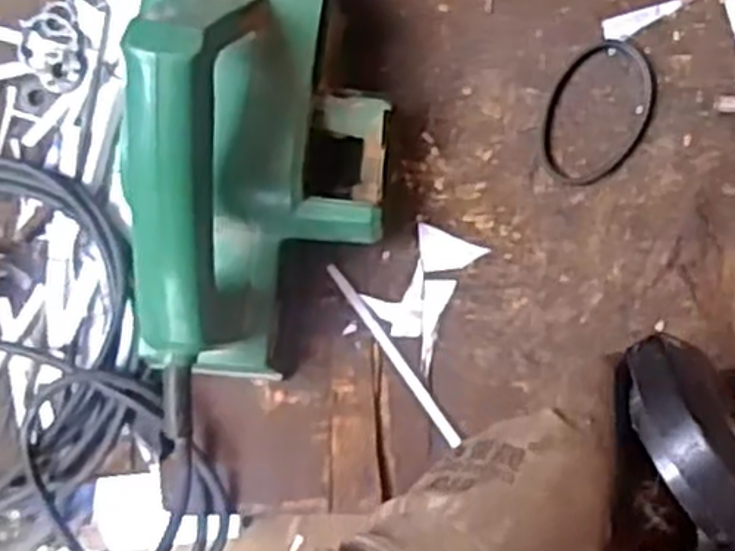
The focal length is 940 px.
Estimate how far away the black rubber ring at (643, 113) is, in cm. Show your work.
Edges: (634, 42), (563, 183)
True size ≈ 8.7 cm
Size in the image = √((634 − 563)² + (183 − 42)²) = 158 px
Distance = focal length × true size / size in the image = 940 × 8.7 / 158 = 51.8 cm
